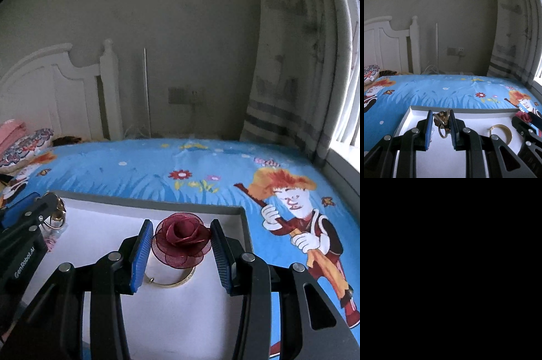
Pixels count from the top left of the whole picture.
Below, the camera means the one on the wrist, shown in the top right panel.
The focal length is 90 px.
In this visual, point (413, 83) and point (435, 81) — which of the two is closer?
point (413, 83)

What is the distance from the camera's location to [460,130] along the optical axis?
7.6cm

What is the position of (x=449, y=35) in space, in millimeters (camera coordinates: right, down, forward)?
(-21, -491, 742)

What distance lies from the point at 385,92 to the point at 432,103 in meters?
0.19

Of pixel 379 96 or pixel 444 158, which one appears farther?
pixel 379 96

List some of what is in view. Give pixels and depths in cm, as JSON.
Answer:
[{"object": "blue cartoon bedsheet", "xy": [441, 92], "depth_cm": 31.6}, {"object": "white headboard", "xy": [381, 45], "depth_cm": 66.3}, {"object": "white tray", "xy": [471, 110], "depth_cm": 20.7}]

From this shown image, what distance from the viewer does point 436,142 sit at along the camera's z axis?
15.5 cm

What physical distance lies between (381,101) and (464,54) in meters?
0.80

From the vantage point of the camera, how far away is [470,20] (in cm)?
67.9

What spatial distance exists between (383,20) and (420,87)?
0.90 meters

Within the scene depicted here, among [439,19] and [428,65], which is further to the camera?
[428,65]

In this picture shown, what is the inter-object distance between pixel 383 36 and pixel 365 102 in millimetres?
807

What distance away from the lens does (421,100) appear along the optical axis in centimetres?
26.9

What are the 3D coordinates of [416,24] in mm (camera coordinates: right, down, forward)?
(-302, -576, 618)

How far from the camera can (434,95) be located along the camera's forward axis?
29.9cm

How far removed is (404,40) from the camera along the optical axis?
688mm

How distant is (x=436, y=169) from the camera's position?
109mm

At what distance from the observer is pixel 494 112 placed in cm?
21.2
